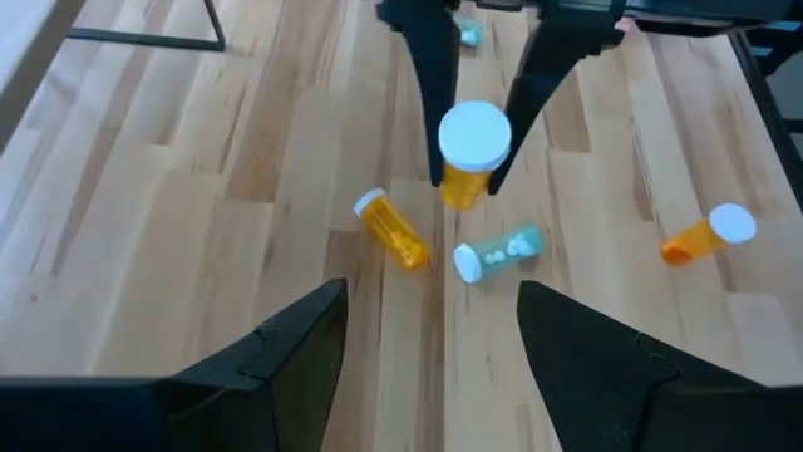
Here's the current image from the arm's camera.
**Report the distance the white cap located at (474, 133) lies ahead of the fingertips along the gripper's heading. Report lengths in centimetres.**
I'd say 5.3 cm.

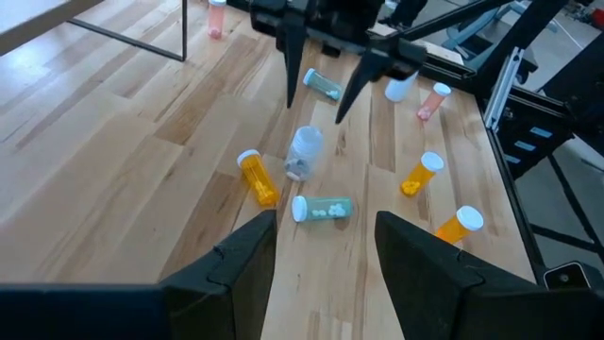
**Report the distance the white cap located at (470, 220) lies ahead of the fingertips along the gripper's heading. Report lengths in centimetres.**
I'd say 18.5 cm.

